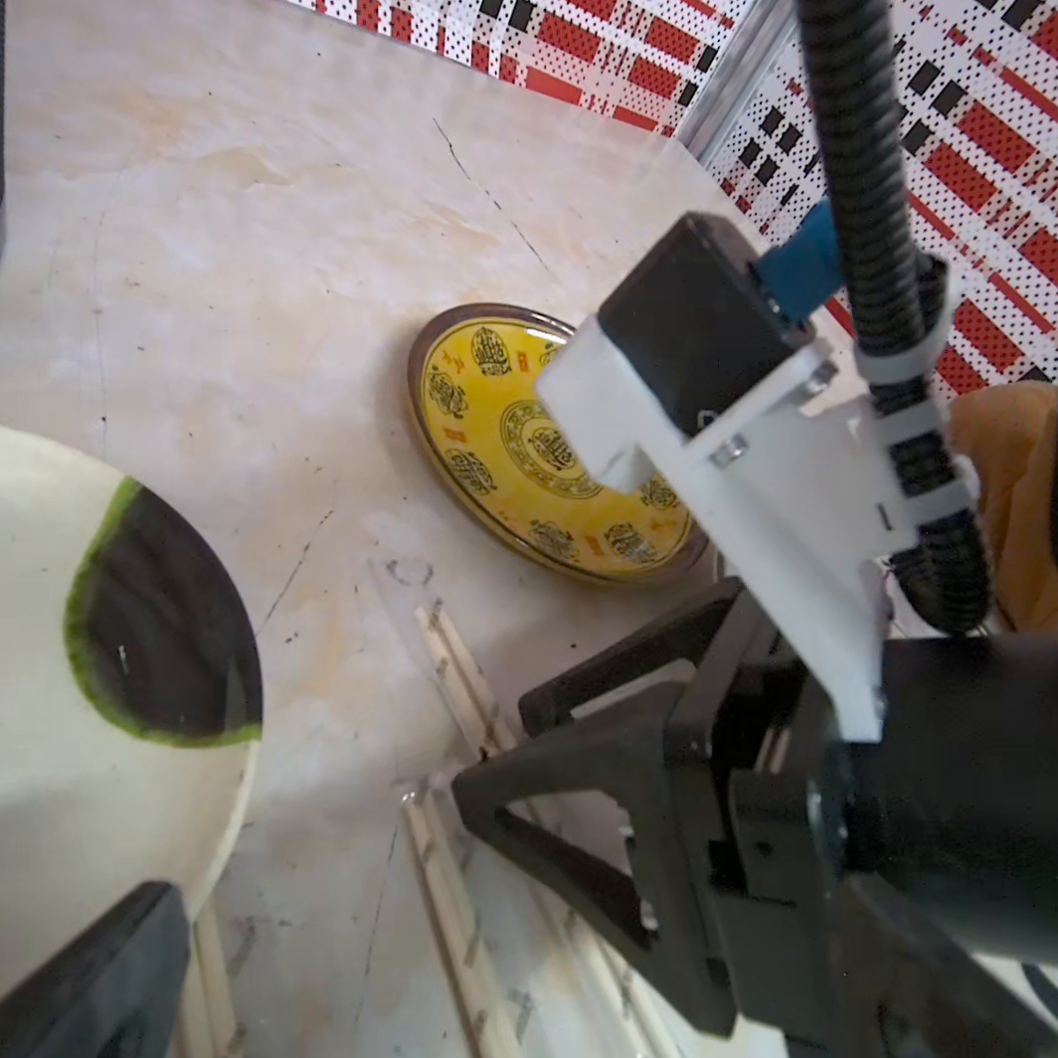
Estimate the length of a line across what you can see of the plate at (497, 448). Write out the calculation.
True size ≈ 13.8 cm
Edge pixels: (448, 311), (621, 583)
Size in the image = √((621 − 448)² + (583 − 311)²) = 322 px
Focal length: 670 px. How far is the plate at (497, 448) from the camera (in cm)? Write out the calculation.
Distance = focal length × true size / size in the image = 670 × 13.8 / 322 = 28.7 cm
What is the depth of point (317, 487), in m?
0.235
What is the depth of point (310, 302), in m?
0.291
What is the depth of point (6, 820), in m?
0.142
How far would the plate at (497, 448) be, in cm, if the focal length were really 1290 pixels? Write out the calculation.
Distance = focal length × true size / size in the image = 1290 × 13.8 / 322 = 55.3 cm
